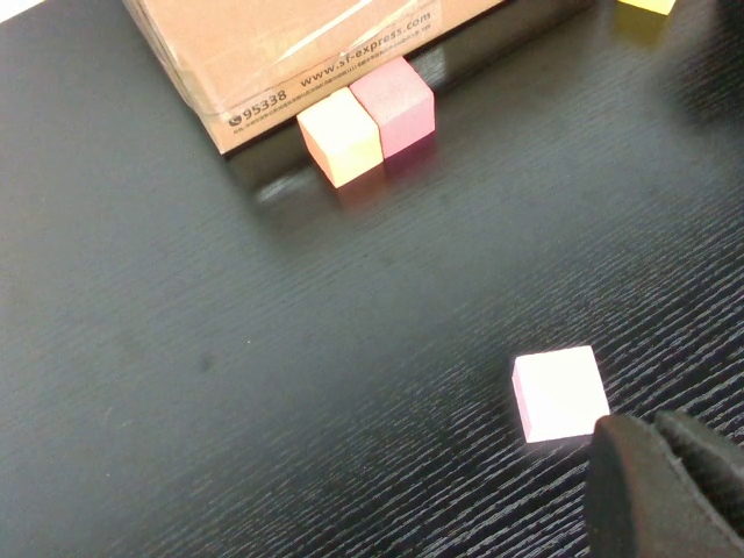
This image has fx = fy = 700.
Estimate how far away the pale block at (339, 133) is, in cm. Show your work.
True span ≈ 4.9 cm
Edge pixels: (321, 102), (363, 172)
Apparent span = √((363 - 321)² + (172 - 102)²) = 82 px
Depth = focal length × true span / apparent span = 700 × 4.9 / 82 = 41.8 cm
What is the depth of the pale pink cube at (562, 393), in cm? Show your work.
True span ≈ 4.0 cm
Edge pixels: (518, 400), (603, 387)
Apparent span = √((603 - 518)² + (400 - 387)²) = 86 px
Depth = focal length × true span / apparent span = 700 × 4.0 / 86 = 32.6 cm
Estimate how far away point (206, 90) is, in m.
0.395
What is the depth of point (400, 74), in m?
0.424
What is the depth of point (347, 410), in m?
0.374
